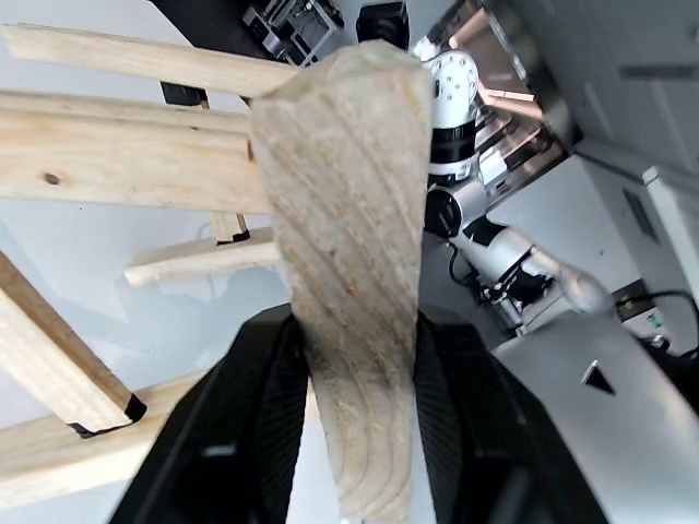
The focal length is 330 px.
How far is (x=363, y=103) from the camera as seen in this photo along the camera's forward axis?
0.061 metres

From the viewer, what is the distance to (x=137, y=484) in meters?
0.050

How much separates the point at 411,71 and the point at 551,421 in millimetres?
68

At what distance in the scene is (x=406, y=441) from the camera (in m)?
0.098

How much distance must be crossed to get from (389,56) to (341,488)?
11.7cm

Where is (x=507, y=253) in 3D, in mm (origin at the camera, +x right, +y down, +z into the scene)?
(175, -37, 385)

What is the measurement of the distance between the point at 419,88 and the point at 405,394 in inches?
2.74

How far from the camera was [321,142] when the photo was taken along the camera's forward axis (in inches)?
2.51

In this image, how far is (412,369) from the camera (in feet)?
0.269

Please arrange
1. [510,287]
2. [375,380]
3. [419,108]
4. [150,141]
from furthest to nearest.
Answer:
[510,287] > [150,141] > [375,380] > [419,108]

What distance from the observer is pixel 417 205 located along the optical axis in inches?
2.73

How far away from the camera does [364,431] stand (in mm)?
93

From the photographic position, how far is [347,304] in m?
0.075

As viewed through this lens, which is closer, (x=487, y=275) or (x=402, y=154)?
(x=402, y=154)

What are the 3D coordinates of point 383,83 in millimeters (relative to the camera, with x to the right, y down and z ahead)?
(5, -37, 61)

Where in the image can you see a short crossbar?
[202, 257]

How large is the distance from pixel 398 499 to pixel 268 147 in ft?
0.361

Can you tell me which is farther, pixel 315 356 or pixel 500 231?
pixel 500 231
